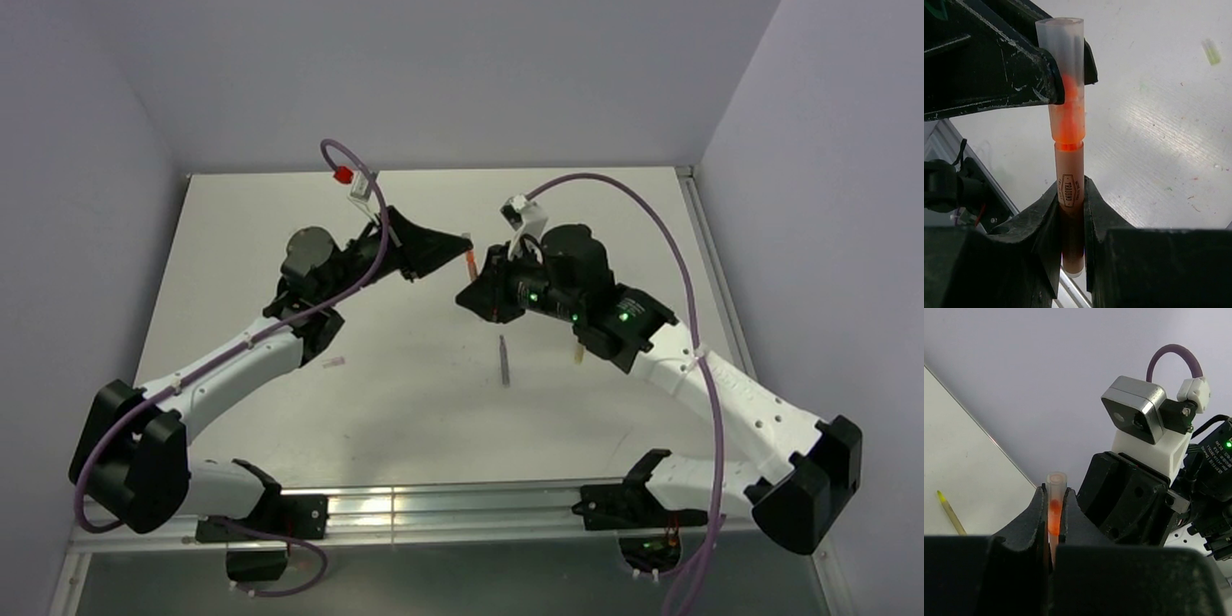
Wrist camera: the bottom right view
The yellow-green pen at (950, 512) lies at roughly 45.9 centimeters from the camera.
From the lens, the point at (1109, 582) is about 3.0 centimeters away.
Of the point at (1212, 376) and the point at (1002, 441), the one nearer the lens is the point at (1212, 376).
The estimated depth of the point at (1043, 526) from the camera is 8.9 centimeters.
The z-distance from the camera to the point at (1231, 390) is 62.6 centimeters.
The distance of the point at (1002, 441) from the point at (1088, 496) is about 62.8 centimeters.
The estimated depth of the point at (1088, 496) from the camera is 19.5 centimeters.
